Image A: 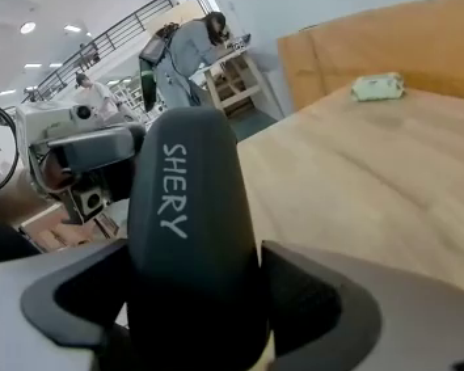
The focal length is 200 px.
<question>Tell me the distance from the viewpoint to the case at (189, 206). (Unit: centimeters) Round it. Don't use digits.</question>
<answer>ten centimetres</answer>
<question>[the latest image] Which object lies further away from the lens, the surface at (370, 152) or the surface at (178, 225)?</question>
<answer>the surface at (370, 152)</answer>
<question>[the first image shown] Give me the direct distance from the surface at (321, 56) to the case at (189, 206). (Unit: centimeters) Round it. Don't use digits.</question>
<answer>one hundred thirteen centimetres</answer>
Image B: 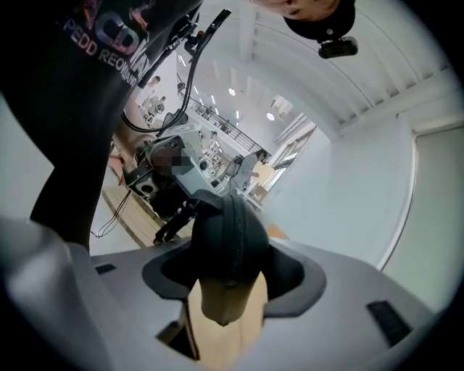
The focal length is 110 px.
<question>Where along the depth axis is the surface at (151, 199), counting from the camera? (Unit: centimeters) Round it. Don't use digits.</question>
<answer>seventeen centimetres</answer>
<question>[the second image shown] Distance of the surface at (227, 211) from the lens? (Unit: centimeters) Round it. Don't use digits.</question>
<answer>nine centimetres</answer>
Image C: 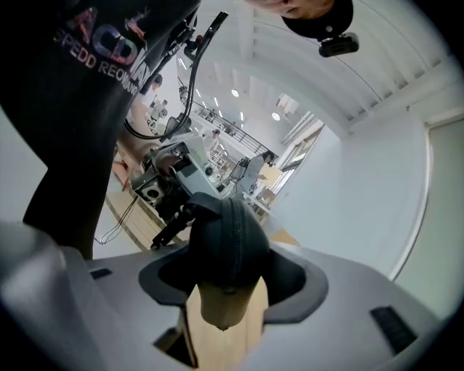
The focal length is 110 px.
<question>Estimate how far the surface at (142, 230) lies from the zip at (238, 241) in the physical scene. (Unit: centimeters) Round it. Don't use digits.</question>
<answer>one hundred twenty-six centimetres</answer>
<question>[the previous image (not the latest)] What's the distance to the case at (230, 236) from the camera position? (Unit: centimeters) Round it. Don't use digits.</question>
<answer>eight centimetres</answer>
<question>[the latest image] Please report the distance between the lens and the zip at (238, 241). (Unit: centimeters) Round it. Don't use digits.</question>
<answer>eight centimetres</answer>
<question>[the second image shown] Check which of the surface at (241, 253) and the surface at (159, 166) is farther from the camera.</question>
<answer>the surface at (159, 166)</answer>
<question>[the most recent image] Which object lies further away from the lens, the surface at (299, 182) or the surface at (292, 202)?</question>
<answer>the surface at (299, 182)</answer>
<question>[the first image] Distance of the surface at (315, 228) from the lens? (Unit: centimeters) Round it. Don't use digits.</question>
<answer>thirty-six centimetres</answer>
